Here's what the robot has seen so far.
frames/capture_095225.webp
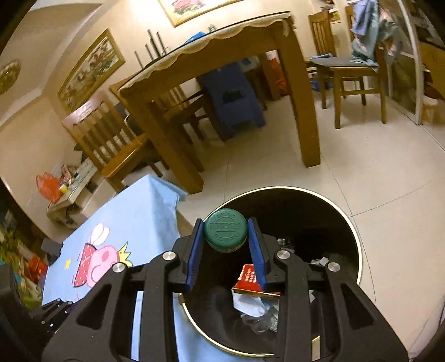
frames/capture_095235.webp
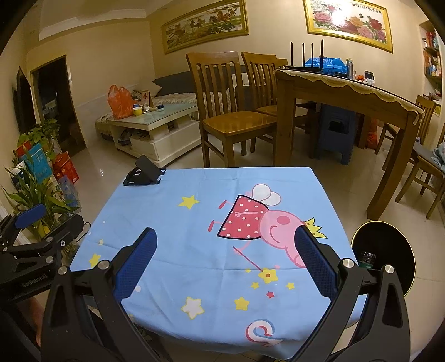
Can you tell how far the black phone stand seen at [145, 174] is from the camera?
19.5 inches.
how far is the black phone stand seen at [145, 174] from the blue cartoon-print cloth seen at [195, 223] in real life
9.8 inches.
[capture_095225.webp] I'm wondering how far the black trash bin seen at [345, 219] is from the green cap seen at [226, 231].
6.6 inches.
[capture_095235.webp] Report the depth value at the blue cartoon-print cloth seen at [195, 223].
14.7 inches.
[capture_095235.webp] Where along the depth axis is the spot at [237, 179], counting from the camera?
19.0 inches.
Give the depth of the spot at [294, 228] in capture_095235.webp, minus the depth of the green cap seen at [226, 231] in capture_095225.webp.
8.9 inches.
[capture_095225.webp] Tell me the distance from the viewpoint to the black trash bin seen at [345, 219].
6.9 inches.
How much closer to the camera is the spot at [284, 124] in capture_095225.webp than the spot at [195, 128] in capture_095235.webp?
14.4 inches.
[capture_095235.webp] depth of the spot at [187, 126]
62.4 inches.
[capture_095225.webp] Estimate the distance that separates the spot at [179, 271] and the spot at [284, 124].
55.7 inches.
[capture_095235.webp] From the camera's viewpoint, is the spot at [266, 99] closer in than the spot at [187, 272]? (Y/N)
N.
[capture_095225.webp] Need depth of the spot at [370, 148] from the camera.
28.9 inches.
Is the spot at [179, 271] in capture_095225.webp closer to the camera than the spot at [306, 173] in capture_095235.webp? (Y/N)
Y.
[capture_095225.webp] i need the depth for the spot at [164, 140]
33.0 inches.
